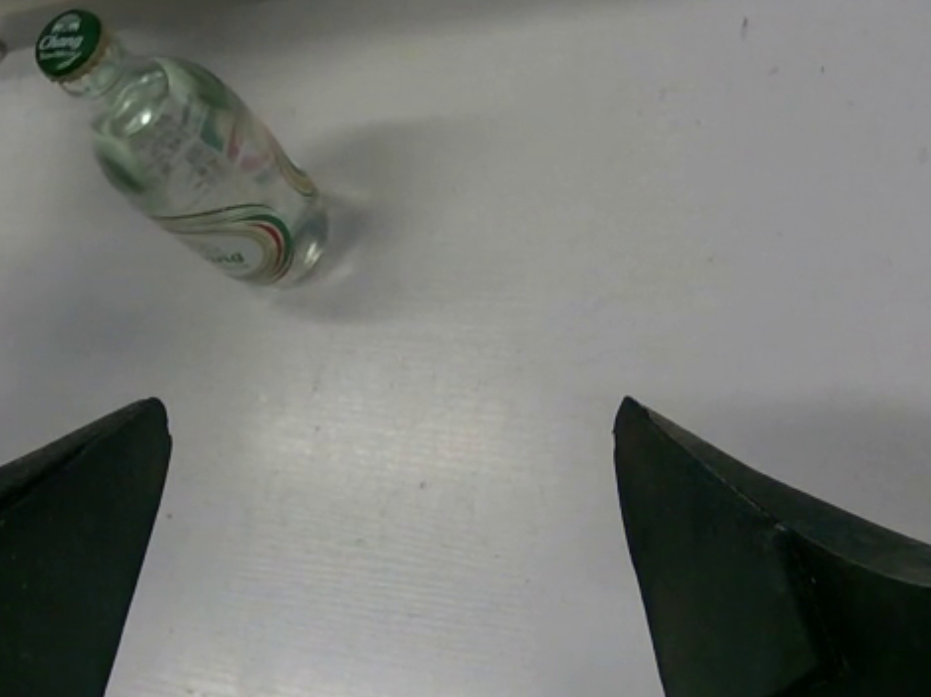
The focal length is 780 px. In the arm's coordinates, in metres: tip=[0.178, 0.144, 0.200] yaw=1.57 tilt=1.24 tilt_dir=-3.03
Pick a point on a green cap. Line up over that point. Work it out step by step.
Green cap: at (68, 44)
Where the gripper would land: (558, 523)
Gap right in the picture ≈ -0.132 m
Gap up in the picture ≈ 0.147 m
Picture right, in the arm's axes = (cos(yaw), sin(yaw)) = (cos(1.57), sin(1.57)) = (0.001, 1.000)
Picture up, in the arm's axes = (-sin(yaw), cos(yaw)) = (-1.000, 0.001)
Move = gap right × picture right + gap up × picture up = -0.132 × (0.001, 1.000) + 0.147 × (-1.000, 0.001) = (-0.147, -0.132) m
New position = tip + move = (0.178, 0.144) + (-0.147, -0.132) = (0.031, 0.012) m
Length of the move = √((-0.147)² + (-0.132)²) = 0.198 m
Lined up to begin with (within 0.02 m)? 0.198 ≥ 0.02, so no
